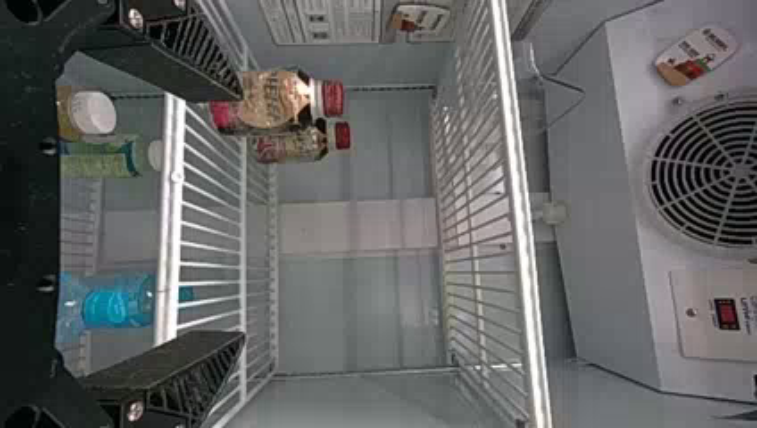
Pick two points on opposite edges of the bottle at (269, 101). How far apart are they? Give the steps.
Actual size: about 12.8 cm
Endpoints: (210, 106), (344, 96)
Size in the image = sqrt((344 - 210)^2 + (106 - 96)^2) = 134 px
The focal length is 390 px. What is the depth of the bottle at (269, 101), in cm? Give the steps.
Distance = focal length * actual size / size in the image = 390 * 12.8 / 134 = 37.3 cm
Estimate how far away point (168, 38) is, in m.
0.128
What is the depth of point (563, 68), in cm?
61.7
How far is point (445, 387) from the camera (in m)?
0.508
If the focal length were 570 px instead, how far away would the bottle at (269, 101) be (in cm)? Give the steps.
Distance = focal length * actual size / size in the image = 570 * 12.8 / 134 = 54.4 cm
